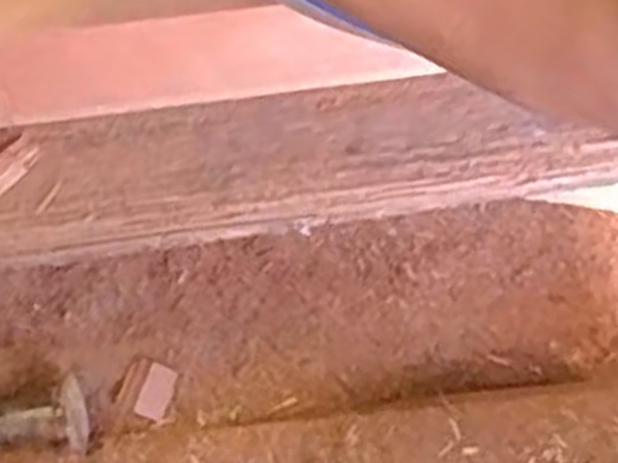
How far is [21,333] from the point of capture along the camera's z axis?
0.814 meters

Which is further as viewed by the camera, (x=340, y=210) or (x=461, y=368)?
(x=461, y=368)

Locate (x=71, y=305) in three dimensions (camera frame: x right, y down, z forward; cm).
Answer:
(-19.5, 6.0, 82.7)

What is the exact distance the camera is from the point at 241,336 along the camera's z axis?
0.855 meters

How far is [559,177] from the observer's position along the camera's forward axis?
27.34 inches

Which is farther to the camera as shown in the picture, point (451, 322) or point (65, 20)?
point (451, 322)

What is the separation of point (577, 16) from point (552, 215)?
659 mm

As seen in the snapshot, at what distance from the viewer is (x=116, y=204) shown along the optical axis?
646 mm

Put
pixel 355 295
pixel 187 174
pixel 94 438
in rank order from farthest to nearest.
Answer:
pixel 355 295
pixel 94 438
pixel 187 174

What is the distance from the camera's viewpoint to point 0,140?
2.138 ft

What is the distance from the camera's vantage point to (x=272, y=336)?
861 mm

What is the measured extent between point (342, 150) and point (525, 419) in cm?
29.2

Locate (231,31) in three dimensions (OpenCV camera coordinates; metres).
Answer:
(-0.043, -0.111, 0.569)

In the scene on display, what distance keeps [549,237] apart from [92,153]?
0.484 meters

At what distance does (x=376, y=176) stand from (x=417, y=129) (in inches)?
1.73

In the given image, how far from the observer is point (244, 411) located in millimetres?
834

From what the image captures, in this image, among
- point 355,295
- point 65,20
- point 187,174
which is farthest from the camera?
point 355,295

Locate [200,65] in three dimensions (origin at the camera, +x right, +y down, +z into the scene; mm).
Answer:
(-64, -97, 600)

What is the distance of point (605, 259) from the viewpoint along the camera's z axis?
1.025m

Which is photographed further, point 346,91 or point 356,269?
point 356,269

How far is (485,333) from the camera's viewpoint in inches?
35.87

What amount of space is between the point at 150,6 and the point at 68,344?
14.31 inches

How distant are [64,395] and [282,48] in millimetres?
338
